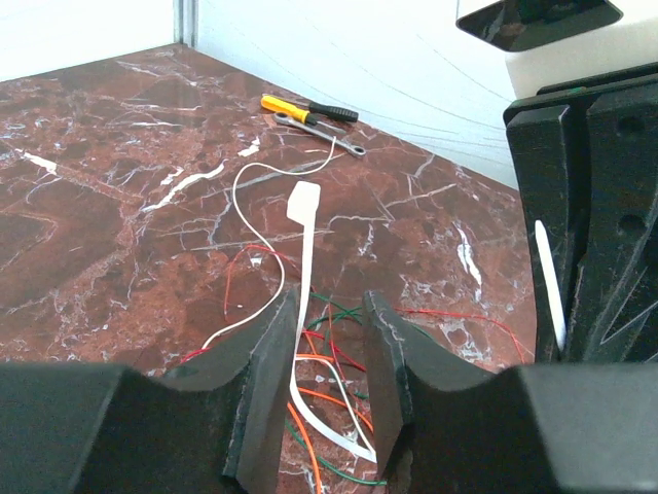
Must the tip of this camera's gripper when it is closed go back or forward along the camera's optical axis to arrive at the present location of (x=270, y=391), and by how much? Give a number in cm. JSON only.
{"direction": "back", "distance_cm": 4.5}

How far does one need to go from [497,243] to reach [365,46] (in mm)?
367

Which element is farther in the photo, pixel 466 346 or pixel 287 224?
pixel 287 224

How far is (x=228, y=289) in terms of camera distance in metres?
0.32

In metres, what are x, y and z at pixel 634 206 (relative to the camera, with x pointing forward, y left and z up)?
(0.132, -0.101, 0.014)

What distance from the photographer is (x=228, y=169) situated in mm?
439

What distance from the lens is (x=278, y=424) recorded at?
119 millimetres

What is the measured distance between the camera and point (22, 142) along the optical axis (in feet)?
1.28

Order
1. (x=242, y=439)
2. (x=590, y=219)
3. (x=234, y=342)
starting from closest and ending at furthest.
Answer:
(x=242, y=439) < (x=234, y=342) < (x=590, y=219)

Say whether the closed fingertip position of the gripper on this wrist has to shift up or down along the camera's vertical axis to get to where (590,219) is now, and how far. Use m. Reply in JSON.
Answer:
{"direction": "up", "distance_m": 0.028}

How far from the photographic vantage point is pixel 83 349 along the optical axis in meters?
0.26

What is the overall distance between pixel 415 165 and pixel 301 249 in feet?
0.84

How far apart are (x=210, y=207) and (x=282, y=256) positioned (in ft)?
0.29

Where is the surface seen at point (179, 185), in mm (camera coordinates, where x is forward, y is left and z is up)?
(398, 150, 62)

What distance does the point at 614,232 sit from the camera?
138 millimetres

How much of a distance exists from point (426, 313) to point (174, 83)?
0.46 m

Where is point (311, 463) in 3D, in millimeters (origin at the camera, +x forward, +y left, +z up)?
(240, 12, -129)

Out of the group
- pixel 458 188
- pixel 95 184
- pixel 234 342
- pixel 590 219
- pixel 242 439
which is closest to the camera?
pixel 242 439

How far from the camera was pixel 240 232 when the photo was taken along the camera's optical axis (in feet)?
1.22

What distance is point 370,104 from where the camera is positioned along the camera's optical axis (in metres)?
0.66

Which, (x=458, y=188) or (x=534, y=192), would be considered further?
(x=458, y=188)

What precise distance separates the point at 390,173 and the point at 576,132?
1.239ft

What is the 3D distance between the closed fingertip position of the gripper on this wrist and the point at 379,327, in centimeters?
4.3

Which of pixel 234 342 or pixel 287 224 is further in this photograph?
pixel 287 224

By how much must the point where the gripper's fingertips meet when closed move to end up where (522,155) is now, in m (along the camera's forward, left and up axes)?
(0.007, -0.082, 0.054)

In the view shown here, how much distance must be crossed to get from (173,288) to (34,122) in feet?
0.89

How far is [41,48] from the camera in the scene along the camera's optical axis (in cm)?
50.5
